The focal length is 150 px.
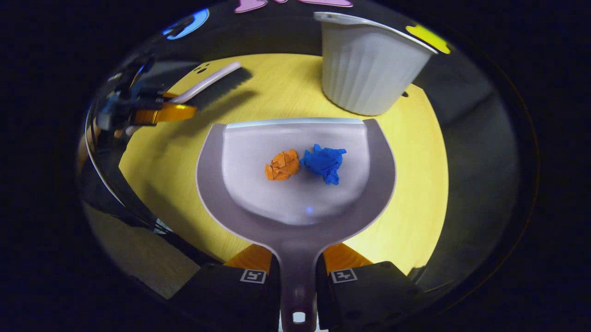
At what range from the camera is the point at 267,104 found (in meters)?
0.314

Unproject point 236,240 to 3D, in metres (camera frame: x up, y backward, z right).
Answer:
(-0.141, -0.216, -0.104)

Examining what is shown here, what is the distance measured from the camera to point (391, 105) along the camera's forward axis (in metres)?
0.241

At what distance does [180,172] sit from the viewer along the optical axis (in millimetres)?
268

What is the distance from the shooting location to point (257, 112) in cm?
30.7

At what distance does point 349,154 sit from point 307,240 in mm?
122

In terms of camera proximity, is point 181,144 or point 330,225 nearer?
point 330,225

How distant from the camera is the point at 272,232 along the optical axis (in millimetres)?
135

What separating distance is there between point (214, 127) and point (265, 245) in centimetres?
16.7

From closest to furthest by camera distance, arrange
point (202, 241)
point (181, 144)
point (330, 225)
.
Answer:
1. point (330, 225)
2. point (202, 241)
3. point (181, 144)

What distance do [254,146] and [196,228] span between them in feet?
0.741

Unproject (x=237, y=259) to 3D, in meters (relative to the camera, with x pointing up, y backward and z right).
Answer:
(-0.078, -0.086, -0.045)

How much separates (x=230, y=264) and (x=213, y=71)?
0.744 meters

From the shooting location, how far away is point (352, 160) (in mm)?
170

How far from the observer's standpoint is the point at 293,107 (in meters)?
0.305

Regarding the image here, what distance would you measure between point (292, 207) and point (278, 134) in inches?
4.04

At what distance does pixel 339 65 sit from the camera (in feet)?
0.607

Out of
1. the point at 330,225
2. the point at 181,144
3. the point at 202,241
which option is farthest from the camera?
the point at 181,144

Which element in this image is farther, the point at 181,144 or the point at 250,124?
the point at 181,144

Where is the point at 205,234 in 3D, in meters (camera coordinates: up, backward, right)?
(-0.141, -0.221, -0.175)

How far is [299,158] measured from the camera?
179mm

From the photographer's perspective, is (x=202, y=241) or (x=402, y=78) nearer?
(x=402, y=78)

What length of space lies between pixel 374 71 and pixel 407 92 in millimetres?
325
